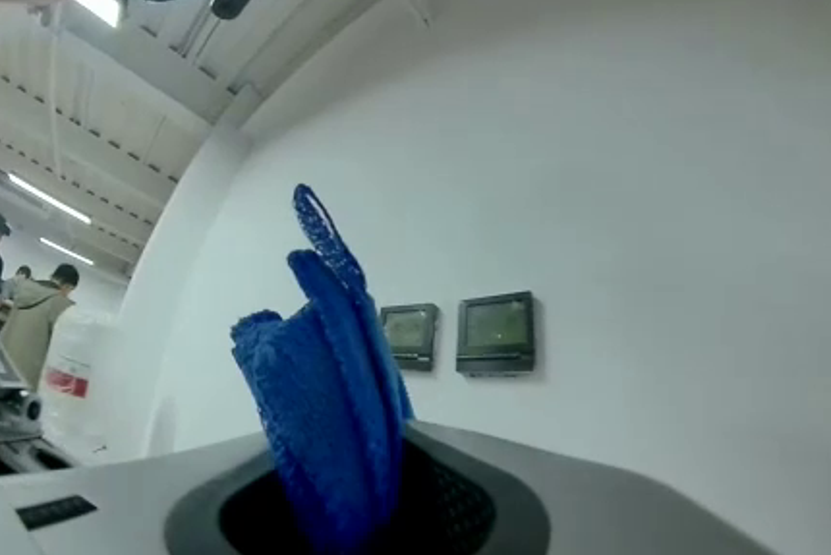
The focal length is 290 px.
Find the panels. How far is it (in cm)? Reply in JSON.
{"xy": [493, 331], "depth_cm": 30.7}
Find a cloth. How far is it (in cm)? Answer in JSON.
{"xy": [333, 408], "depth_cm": 7.3}
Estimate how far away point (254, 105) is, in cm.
166.4
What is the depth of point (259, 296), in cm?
73.3
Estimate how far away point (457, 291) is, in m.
0.371
